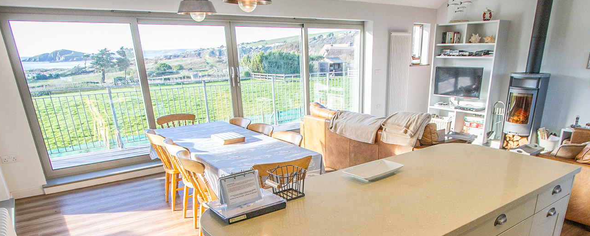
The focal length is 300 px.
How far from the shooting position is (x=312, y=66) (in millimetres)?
5246

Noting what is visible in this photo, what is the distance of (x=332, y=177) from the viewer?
1535 millimetres

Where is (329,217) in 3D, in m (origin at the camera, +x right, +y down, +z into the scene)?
(0.13, 0.38, 1.14)

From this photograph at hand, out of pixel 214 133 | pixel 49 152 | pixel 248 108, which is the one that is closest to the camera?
pixel 214 133

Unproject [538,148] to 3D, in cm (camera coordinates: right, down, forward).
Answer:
(240, 30, 289)

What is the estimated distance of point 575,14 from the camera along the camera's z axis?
3893 millimetres

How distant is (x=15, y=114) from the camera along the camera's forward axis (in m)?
3.23

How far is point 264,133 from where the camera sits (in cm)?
315

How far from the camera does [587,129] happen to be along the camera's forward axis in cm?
317

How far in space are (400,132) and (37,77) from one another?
4006 mm

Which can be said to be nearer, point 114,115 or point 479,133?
point 114,115

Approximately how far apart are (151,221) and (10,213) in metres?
1.37

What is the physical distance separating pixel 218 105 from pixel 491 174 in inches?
149

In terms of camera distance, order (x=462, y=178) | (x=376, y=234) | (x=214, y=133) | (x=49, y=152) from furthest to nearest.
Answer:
(x=49, y=152), (x=214, y=133), (x=462, y=178), (x=376, y=234)

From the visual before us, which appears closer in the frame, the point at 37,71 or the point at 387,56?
the point at 37,71

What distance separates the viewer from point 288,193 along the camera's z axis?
51.9 inches

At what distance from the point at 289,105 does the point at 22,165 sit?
11.7 feet

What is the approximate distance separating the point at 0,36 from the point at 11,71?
0.35 meters

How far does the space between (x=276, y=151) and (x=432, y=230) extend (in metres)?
1.51

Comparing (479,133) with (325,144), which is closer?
(325,144)

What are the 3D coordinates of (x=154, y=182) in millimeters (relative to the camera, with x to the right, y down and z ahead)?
(-1704, 785, 3678)

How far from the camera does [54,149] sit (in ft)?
12.4

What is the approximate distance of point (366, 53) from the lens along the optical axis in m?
5.54
